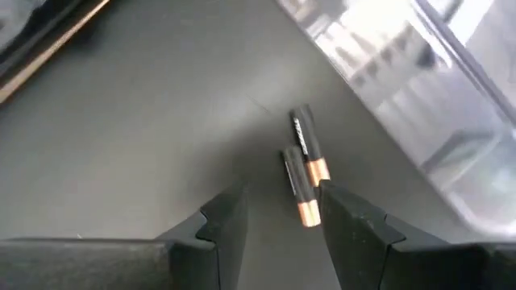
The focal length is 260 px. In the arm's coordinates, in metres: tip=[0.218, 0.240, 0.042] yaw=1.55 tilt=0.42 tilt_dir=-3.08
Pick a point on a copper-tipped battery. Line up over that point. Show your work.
Copper-tipped battery: at (293, 156)
Spot straight below the gripper: (281, 186)
Gap right in the image ≈ 0.007 m
Gap up in the image ≈ 0.016 m
Image right, in the arm's axes = (cos(yaw), sin(yaw)) = (cos(1.55), sin(1.55)) = (0.021, 1.000)
Image up, in the arm's axes = (-sin(yaw), cos(yaw)) = (-1.000, 0.021)
Move = gap right * image right + gap up * image up = 0.007 * (0.021, 1.000) + 0.016 * (-1.000, 0.021) = (-0.016, 0.007) m
Goal = tip + move = (0.218, 0.240) + (-0.016, 0.007) = (0.202, 0.247) m
Distance to move = sqrt((-0.016)^2 + 0.007^2) = 0.017 m
Lined up before the move (within 0.02 m)? 0.017 < 0.02, so yes
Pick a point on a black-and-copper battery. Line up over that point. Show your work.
Black-and-copper battery: at (301, 116)
Spot straight below the gripper: (281, 186)
Gap right in the image ≈ 0.011 m
Gap up in the image ≈ 0.038 m
Image right, in the arm's axes = (cos(yaw), sin(yaw)) = (cos(1.55), sin(1.55)) = (0.021, 1.000)
Image up, in the arm's axes = (-sin(yaw), cos(yaw)) = (-1.000, 0.021)
Move = gap right * image right + gap up * image up = 0.011 * (0.021, 1.000) + 0.038 * (-1.000, 0.021) = (-0.038, 0.012) m
Goal = tip + move = (0.218, 0.240) + (-0.038, 0.012) = (0.180, 0.252) m
Distance to move = sqrt((-0.038)^2 + 0.012^2) = 0.040 m
Lined up before the move (within 0.02 m)? 0.040 >= 0.02, so no
